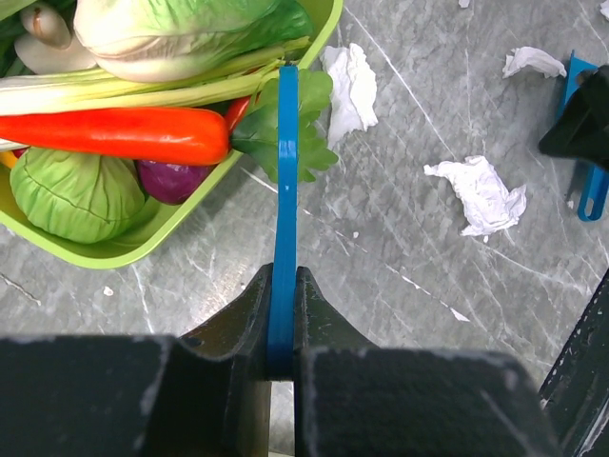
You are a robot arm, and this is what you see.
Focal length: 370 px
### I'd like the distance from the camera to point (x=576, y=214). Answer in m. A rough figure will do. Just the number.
0.41

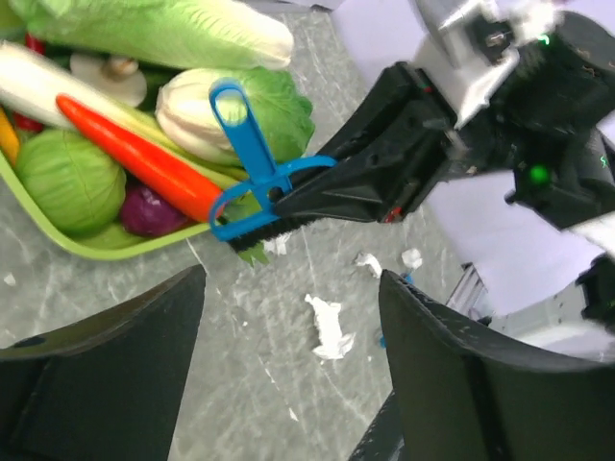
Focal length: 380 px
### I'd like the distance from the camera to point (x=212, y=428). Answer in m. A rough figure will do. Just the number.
0.43

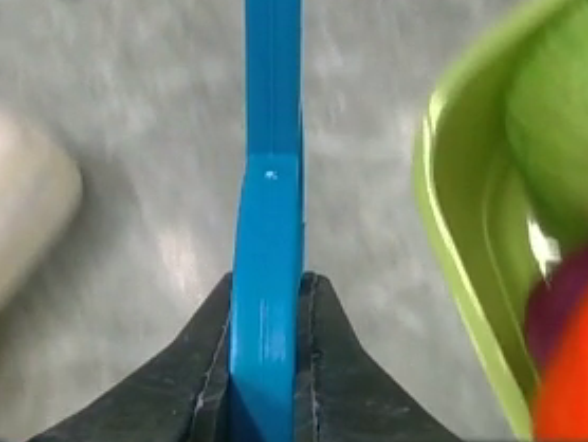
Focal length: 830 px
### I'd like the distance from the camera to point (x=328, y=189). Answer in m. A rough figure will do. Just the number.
0.41

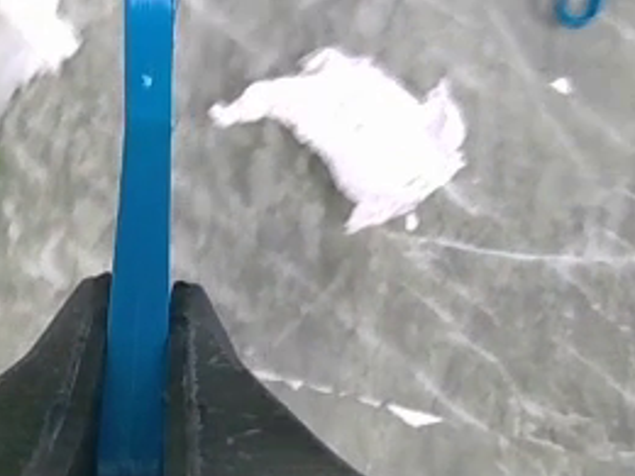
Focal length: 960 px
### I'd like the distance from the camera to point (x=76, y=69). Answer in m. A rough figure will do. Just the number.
0.42

